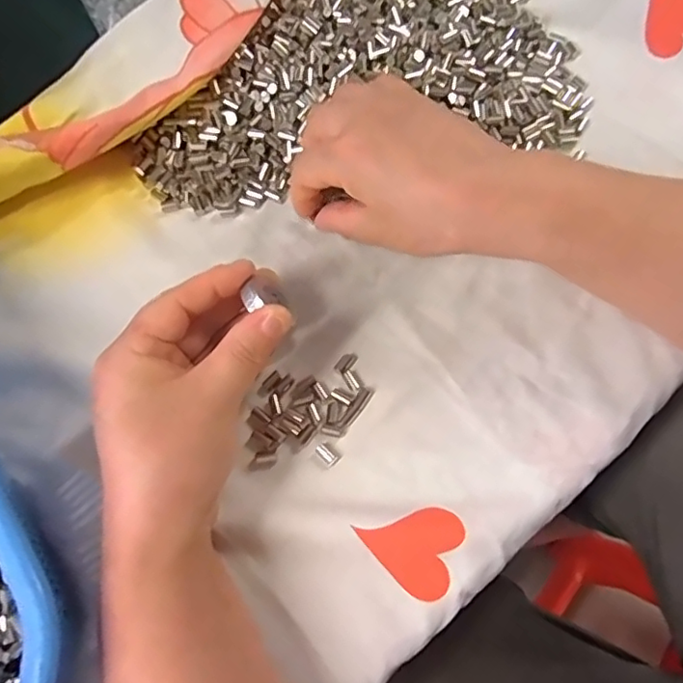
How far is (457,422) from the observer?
0.974ft

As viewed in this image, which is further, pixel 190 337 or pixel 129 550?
pixel 190 337

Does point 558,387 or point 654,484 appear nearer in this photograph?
point 558,387

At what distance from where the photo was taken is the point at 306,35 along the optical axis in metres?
0.36

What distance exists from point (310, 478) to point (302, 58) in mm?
250

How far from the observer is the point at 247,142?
347 millimetres

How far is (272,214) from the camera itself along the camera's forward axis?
1.122ft

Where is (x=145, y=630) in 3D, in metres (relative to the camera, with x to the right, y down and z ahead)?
(-0.072, 0.105, 0.214)

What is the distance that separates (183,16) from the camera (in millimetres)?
348

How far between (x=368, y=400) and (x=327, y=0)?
0.26 metres

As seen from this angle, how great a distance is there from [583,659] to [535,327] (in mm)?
257

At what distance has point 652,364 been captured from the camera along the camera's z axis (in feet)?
0.98

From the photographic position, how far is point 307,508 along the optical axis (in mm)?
278

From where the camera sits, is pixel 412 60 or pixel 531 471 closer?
pixel 531 471

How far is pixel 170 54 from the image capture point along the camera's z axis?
1.144 ft

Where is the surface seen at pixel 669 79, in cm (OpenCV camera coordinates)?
(20.2, -16.1, 36.1)

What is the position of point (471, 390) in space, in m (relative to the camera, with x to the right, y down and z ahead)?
(0.067, 0.025, 0.302)

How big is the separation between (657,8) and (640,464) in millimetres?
322

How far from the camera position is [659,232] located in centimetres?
25.1

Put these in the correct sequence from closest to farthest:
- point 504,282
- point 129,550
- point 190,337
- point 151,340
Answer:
point 129,550 → point 151,340 → point 190,337 → point 504,282

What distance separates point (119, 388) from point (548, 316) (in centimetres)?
21.9

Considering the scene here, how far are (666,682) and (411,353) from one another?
340 millimetres

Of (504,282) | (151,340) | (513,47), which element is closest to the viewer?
(151,340)
